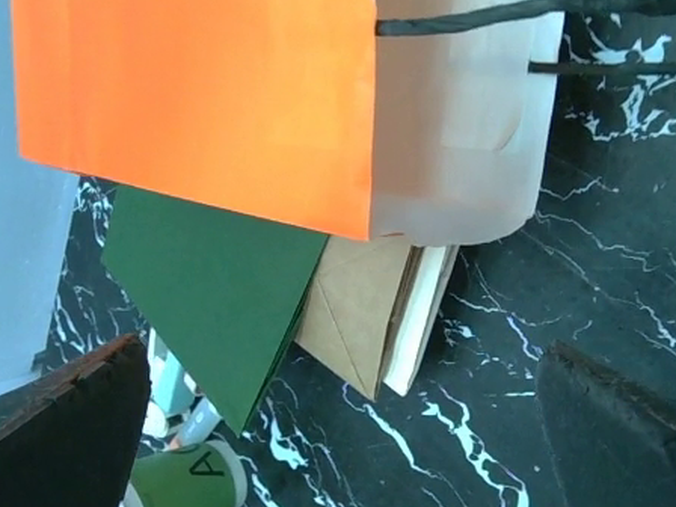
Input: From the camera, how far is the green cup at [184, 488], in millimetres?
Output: ~483 mm
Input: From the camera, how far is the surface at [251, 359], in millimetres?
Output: ~426 mm
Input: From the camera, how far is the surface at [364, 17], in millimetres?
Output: ~188 mm
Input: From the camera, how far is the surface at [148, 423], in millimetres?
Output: ~573 mm
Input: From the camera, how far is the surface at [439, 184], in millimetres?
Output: ~224 mm
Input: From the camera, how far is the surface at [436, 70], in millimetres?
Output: ~211 mm
